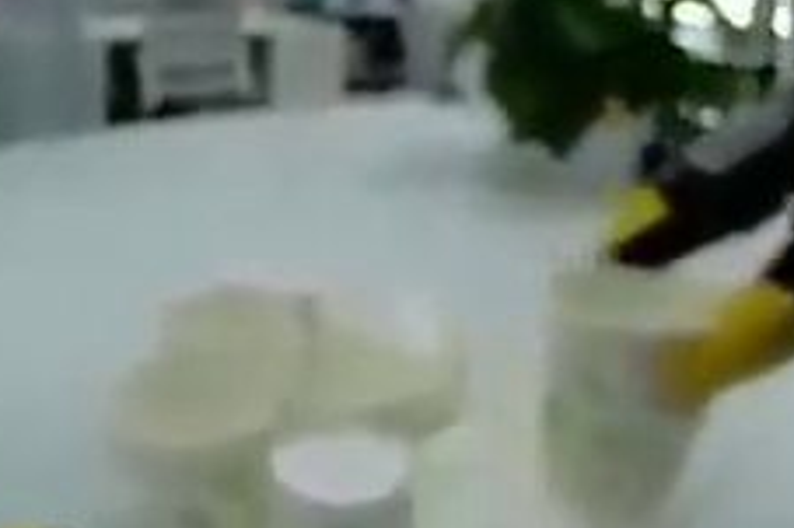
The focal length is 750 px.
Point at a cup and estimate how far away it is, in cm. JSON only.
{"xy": [617, 431], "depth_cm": 25.0}
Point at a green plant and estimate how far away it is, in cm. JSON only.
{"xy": [578, 47], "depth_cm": 83.3}
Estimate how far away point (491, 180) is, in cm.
97.4
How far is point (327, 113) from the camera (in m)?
1.294
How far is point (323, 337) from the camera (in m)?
0.354
